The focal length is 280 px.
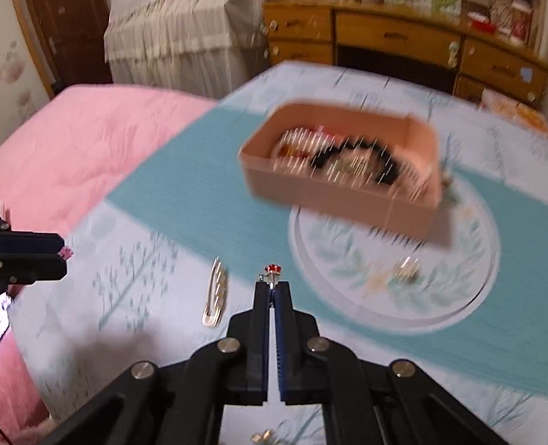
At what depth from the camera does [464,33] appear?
594mm

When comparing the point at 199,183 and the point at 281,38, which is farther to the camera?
the point at 281,38

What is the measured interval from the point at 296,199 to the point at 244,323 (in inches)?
6.54

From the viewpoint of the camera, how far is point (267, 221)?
252 millimetres

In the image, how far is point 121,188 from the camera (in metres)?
0.317

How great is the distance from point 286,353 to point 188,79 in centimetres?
165.4

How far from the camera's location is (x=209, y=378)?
0.208 ft

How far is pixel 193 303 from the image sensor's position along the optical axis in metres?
0.208

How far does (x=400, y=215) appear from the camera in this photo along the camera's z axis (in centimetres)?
20.4

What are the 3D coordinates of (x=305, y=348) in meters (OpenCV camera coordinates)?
(0.010, 0.039, 0.079)

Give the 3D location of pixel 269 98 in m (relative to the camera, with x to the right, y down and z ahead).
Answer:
(-0.007, -0.198, 0.412)

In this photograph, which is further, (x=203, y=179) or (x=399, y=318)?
(x=203, y=179)

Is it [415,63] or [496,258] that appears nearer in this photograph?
[496,258]

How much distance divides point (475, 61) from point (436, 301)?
950 millimetres

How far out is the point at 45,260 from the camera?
127 mm

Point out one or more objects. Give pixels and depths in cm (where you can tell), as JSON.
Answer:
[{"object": "pink jewelry box", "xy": [342, 195], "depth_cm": 21.8}, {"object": "small gold trinket", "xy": [265, 438], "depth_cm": 13.8}, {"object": "floral cloth", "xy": [125, 268], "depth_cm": 23.7}, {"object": "small red-stone ring", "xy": [272, 270]}, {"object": "gold hair clip", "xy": [215, 295], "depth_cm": 20.9}]

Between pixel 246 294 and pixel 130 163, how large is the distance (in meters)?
0.521

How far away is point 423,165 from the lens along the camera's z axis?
10.47 inches
